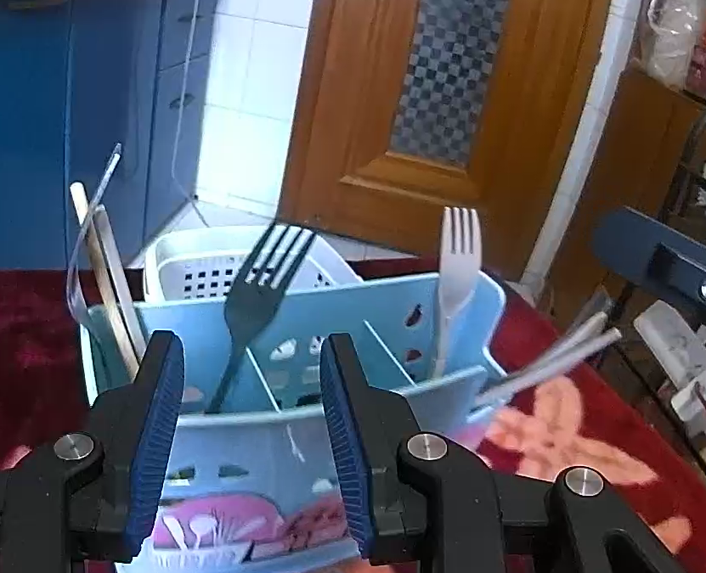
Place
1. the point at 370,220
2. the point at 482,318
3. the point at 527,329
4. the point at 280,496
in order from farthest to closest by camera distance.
1. the point at 370,220
2. the point at 527,329
3. the point at 482,318
4. the point at 280,496

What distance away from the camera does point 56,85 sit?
2.407 feet

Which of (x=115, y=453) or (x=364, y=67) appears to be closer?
(x=115, y=453)

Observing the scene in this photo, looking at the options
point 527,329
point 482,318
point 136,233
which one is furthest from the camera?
point 136,233

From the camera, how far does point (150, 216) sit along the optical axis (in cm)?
137.1

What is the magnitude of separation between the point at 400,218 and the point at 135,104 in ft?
2.957

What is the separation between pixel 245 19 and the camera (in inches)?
55.16

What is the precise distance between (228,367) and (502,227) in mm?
1566

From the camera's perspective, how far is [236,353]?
220mm

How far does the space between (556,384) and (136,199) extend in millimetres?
1121

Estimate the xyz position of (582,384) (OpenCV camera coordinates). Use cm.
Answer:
(21.0, 9.3, 44.1)

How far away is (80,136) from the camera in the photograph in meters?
0.865

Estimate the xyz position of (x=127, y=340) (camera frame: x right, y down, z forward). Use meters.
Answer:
(-0.084, 0.022, 0.185)

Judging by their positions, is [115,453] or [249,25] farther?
[249,25]

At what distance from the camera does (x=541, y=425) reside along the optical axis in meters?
0.388

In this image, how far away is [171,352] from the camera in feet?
0.366

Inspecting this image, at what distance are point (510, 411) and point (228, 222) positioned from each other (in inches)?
54.72

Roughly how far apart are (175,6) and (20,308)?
1.028 metres

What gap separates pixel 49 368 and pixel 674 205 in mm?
607

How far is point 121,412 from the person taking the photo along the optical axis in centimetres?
8.8

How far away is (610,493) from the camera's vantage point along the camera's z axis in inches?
2.94

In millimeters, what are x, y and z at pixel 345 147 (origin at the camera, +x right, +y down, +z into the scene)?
(-18, -420, 1558)

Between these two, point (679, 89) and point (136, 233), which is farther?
point (136, 233)
